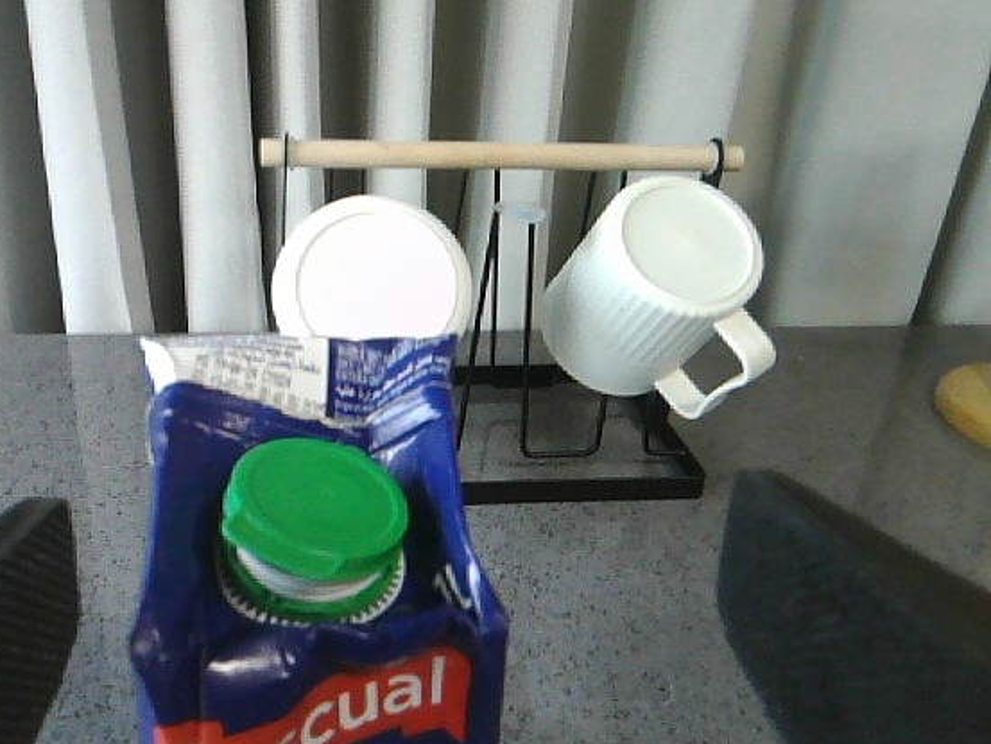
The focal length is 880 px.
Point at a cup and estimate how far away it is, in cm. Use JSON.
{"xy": [662, 276], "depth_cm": 39.4}
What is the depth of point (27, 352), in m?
0.596
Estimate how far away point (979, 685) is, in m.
0.063
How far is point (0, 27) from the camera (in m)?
0.552
